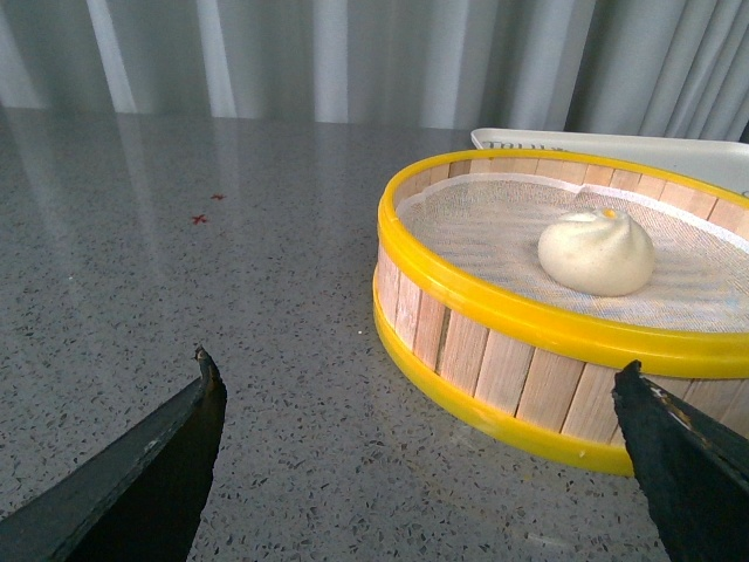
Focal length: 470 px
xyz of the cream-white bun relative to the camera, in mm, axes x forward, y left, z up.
(237, -114, 18)
